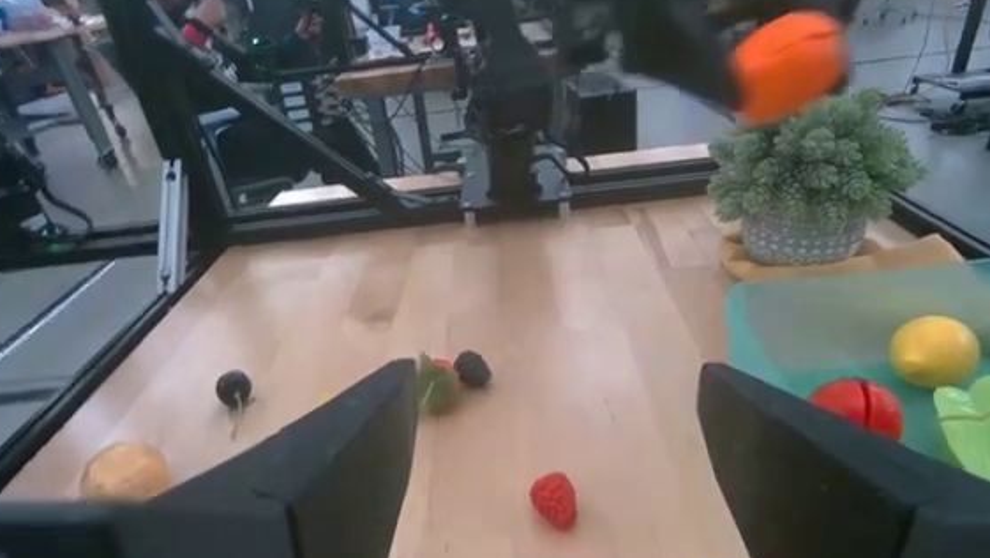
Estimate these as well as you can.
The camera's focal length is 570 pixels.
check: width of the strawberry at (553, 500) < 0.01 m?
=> no
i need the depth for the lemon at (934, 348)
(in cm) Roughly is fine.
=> 33 cm
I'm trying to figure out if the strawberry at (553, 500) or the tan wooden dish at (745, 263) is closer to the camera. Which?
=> the strawberry
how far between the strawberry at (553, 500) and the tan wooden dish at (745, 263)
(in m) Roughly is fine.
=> 0.29 m
